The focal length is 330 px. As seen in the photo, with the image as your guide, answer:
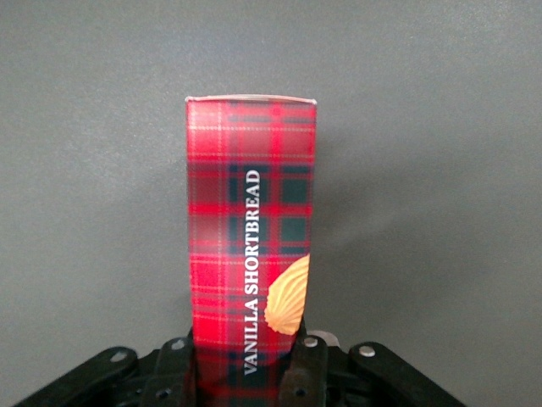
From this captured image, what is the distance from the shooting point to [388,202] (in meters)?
0.21

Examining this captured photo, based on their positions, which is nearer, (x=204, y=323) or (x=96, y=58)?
(x=204, y=323)

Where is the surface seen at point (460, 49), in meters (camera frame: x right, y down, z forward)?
(0.113, -0.096, 0.198)

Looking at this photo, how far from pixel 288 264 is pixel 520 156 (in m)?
0.19

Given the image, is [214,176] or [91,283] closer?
[214,176]

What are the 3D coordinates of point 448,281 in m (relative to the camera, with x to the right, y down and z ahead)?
(0.118, 0.049, 0.221)

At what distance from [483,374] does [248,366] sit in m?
0.21

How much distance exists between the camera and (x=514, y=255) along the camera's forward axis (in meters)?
0.22

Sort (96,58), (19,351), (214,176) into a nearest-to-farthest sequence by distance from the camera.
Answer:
1. (214,176)
2. (96,58)
3. (19,351)

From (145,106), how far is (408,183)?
0.17 metres

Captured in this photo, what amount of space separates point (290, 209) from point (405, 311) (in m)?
0.16

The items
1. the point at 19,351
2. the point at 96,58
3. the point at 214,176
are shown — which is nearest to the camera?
the point at 214,176

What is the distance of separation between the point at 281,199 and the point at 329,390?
0.06 m

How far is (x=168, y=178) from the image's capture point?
0.20 m

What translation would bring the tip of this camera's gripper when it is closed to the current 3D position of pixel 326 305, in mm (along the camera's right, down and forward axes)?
(47, 13, 55)

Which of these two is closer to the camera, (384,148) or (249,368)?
(249,368)

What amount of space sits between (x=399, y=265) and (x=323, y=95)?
0.395ft

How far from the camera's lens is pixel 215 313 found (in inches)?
4.27

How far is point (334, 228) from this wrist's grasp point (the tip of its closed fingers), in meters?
0.08

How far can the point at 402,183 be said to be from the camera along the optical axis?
0.686 ft

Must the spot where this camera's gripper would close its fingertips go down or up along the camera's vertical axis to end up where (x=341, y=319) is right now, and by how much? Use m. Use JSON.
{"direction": "down", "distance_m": 0.023}

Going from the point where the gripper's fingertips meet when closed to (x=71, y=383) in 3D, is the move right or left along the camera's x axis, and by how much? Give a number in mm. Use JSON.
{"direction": "left", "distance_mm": 46}

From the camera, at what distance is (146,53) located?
189mm

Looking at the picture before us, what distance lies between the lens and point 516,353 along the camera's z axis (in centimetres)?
23.2

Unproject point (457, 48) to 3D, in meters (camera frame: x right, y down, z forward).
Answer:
(0.112, -0.097, 0.198)

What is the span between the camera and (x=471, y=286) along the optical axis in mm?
222

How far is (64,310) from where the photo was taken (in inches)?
8.26
